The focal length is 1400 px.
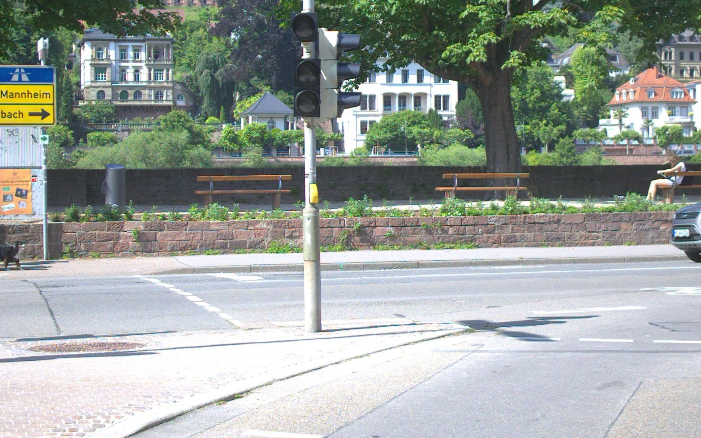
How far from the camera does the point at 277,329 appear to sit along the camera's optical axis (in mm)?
14810

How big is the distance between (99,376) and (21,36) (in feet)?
81.6

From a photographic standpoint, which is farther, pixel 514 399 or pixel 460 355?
pixel 460 355

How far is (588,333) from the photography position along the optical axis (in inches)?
562

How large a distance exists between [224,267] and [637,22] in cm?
1398

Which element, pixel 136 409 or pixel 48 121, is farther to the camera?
pixel 48 121

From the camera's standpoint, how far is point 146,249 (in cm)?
2635

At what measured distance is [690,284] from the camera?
19539 mm

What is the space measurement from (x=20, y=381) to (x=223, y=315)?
5.66m

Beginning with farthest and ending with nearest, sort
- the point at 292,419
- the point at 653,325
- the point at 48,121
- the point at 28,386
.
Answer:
the point at 48,121, the point at 653,325, the point at 28,386, the point at 292,419

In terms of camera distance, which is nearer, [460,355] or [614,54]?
[460,355]

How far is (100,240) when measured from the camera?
85.7 feet

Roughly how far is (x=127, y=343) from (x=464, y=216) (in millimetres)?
16025

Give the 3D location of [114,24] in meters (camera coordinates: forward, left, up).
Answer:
(28.70, 4.84, 3.97)

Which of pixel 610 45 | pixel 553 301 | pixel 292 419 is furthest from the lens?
pixel 610 45

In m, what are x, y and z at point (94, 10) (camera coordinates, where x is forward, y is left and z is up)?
(28.60, 5.24, 4.26)

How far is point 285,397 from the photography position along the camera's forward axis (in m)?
10.1

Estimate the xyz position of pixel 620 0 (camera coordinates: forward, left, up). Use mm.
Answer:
(32390, -6239, 5016)

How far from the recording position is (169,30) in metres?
30.1

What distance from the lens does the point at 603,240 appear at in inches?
1139

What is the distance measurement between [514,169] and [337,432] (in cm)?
2721

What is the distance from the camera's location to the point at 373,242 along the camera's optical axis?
27.5m

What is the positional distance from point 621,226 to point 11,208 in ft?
40.4
